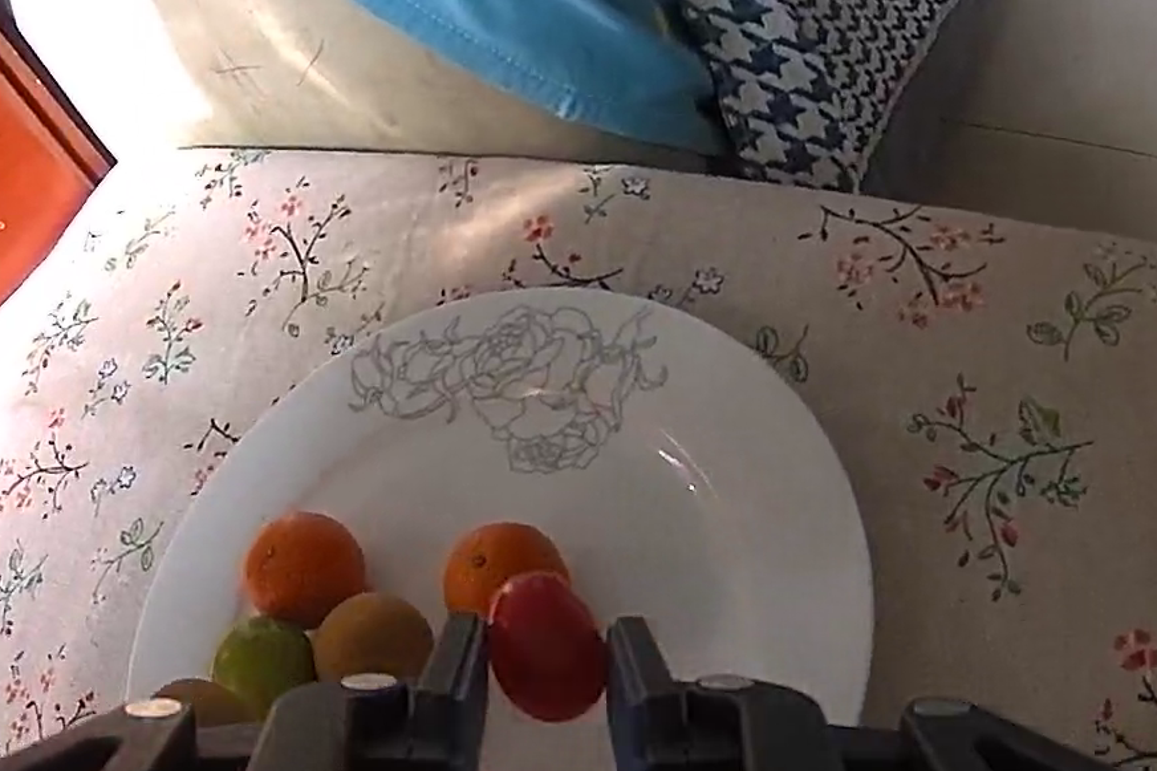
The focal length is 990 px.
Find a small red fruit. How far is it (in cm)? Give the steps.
Location: (549, 654)
Edge pixels: (512, 577), (575, 716)
Size in pixels = sqrt((575 - 512)^2 + (716 - 577)^2) = 153 px
True size: about 2.2 cm
Distance = focal length * true size / size in pixels = 990 * 2.2 / 153 = 14.2 cm
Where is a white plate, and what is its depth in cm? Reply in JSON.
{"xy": [697, 506], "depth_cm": 23.6}
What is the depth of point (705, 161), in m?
0.354
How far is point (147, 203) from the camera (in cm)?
43.1
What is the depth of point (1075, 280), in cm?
23.3
